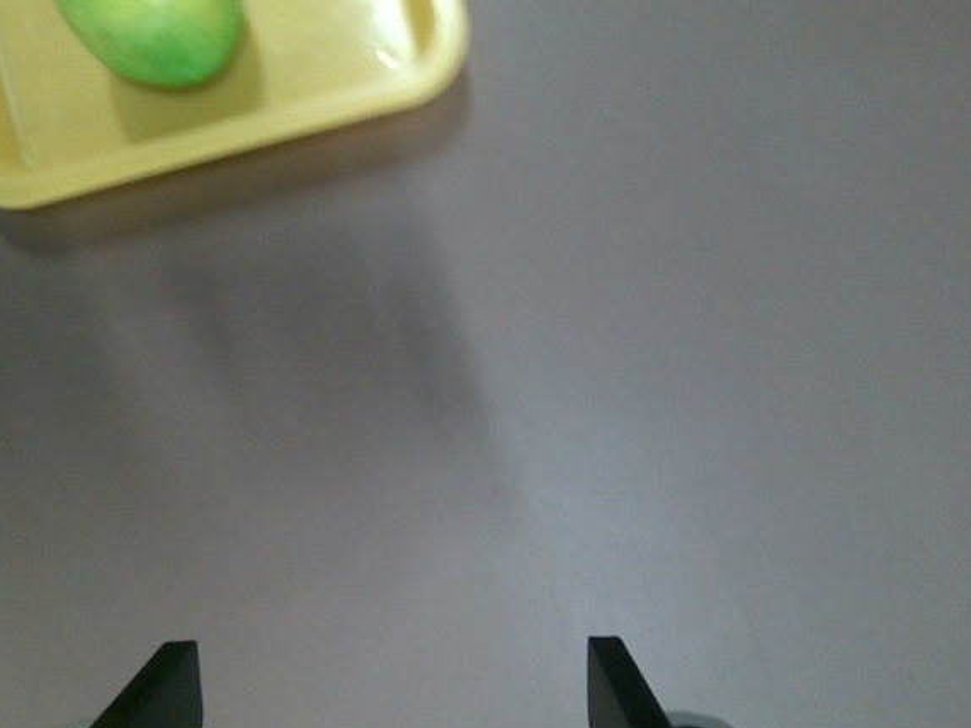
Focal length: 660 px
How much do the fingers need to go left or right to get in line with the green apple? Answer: left: 106 mm
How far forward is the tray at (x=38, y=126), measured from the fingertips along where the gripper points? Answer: around 203 mm
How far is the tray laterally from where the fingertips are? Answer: left: 197 mm
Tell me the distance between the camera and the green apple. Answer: around 289 mm
